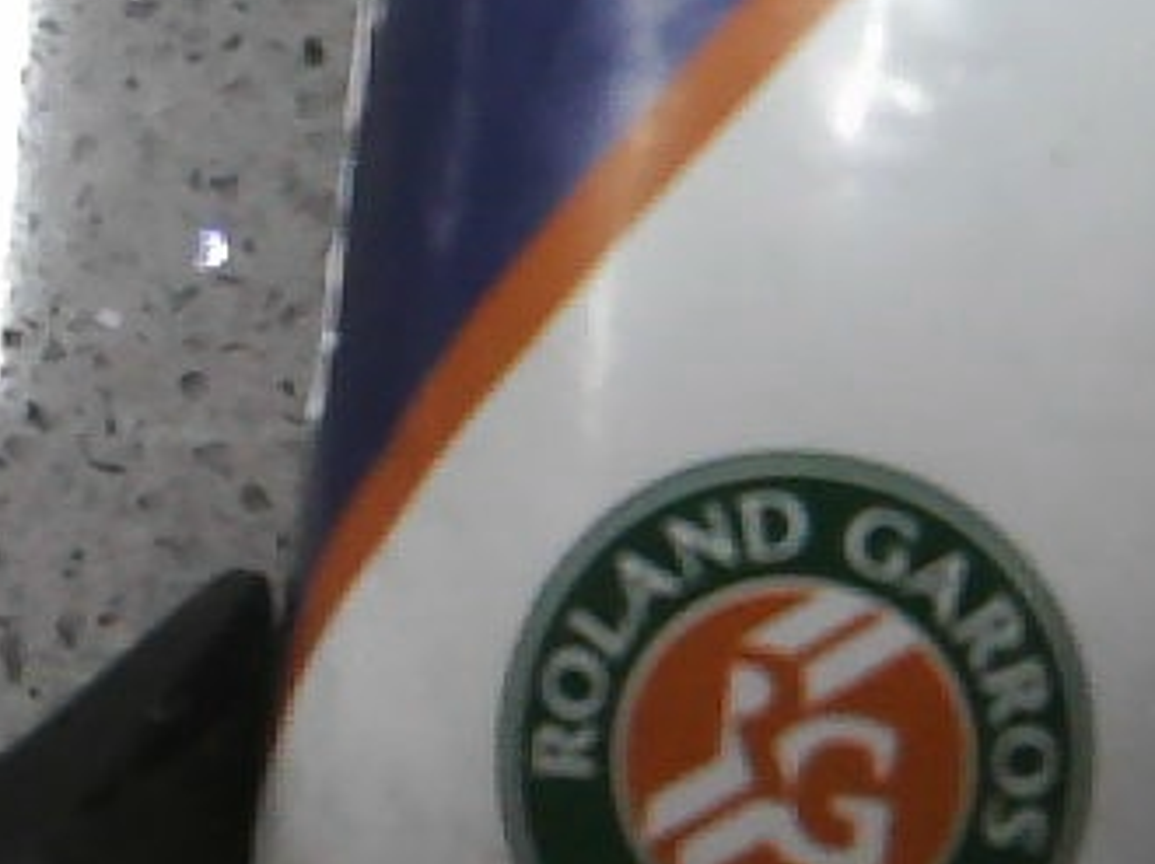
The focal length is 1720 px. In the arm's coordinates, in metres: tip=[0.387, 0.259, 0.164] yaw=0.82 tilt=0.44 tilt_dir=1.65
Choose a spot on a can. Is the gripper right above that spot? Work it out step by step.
Can: pixel (813, 113)
Spot straight below the gripper: (628, 548)
Error right in the image ~ -0.009 m, after correcting for the viewing angle (in raw pixels, the point is right of the landing spot)
Error up in the image ~ 0.038 m
Image right, in the arm's axes = (cos(yaw), sin(yaw)) = (cos(0.82), sin(0.82)) = (0.682, 0.731)
Image up, in the arm's axes = (-sin(yaw), cos(yaw)) = (-0.731, 0.682)
Move = error right * image right + error up * image up = -0.009 * (0.682, 0.731) + 0.038 * (-0.731, 0.682) = (-0.034, 0.019) m
New position = tip + move = (0.387, 0.259) + (-0.034, 0.019) = (0.353, 0.278) m
Distance to move = sqrt((-0.034)**2 + 0.019**2) = 0.039 m
Lined up (within 0.02 m)? 0.039 >= 0.02, so no
